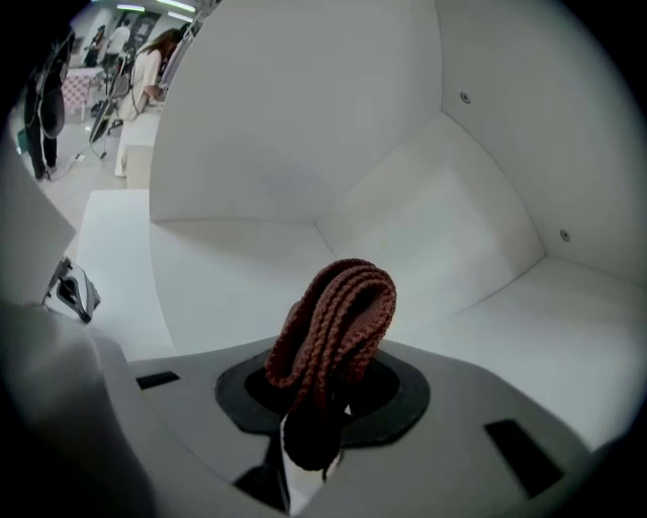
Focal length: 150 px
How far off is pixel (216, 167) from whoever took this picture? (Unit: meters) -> roughly 0.10 m
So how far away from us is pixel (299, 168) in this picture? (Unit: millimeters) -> roughly 146 mm
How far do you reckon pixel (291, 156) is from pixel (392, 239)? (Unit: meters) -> roughly 0.17 m
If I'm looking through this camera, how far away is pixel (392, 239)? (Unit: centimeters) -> roughly 21 cm
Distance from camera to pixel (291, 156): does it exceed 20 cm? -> no
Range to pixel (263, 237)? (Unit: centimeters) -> roughly 18 cm
